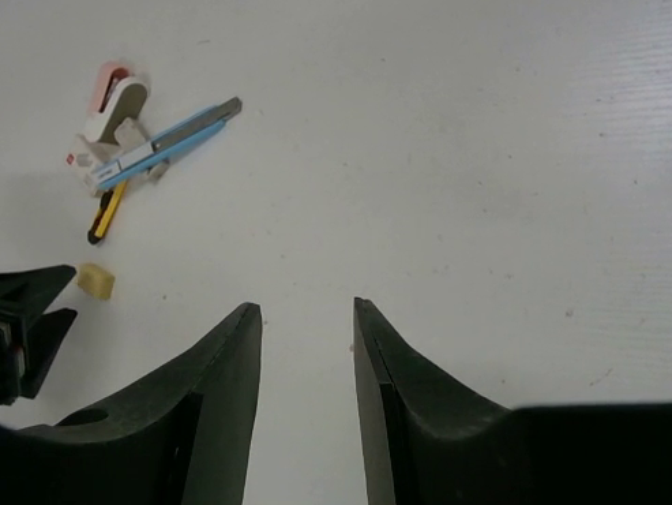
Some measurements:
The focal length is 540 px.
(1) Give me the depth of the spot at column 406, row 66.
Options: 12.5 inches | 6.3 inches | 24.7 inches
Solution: 12.5 inches
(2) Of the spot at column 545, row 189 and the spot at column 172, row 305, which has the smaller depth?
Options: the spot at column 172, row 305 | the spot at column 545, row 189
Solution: the spot at column 545, row 189
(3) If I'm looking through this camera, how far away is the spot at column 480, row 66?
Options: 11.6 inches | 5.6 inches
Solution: 11.6 inches
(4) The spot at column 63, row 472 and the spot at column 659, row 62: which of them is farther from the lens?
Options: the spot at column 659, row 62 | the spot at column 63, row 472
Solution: the spot at column 659, row 62
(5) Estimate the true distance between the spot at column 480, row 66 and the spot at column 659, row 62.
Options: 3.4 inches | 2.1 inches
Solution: 3.4 inches
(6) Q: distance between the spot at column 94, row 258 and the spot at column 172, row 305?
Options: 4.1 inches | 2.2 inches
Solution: 4.1 inches
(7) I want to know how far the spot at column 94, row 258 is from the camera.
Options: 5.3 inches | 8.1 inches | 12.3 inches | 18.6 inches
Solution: 18.6 inches
